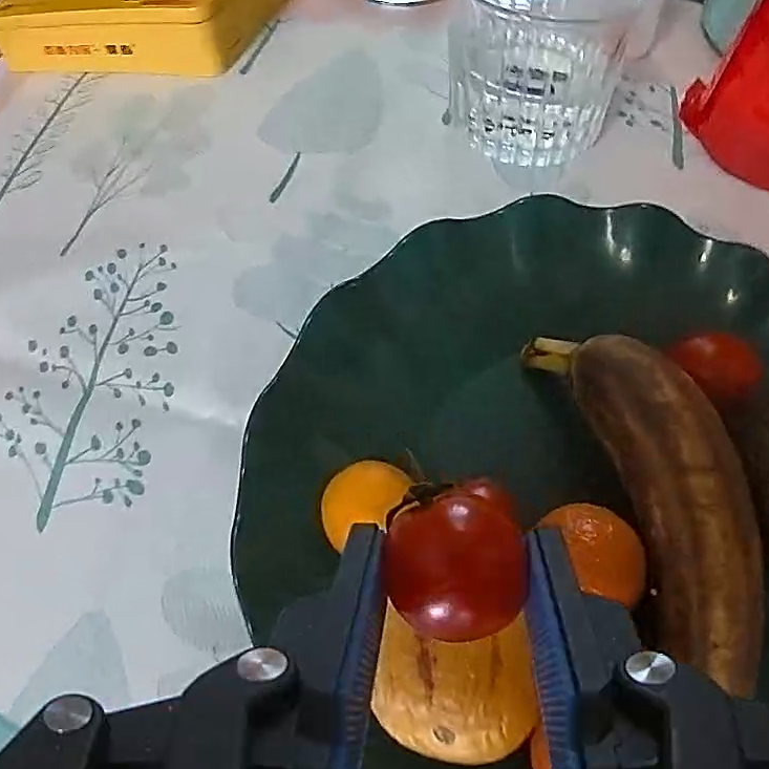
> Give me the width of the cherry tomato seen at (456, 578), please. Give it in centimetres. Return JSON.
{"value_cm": 2.5}
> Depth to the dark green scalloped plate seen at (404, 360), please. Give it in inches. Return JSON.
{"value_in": 8.9}
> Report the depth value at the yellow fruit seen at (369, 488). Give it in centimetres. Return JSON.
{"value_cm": 18.7}
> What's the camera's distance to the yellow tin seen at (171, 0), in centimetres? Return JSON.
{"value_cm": 27.2}
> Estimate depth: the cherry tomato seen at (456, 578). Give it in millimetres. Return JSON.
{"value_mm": 107}
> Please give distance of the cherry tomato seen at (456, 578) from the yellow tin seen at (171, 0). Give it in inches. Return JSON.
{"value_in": 12.6}
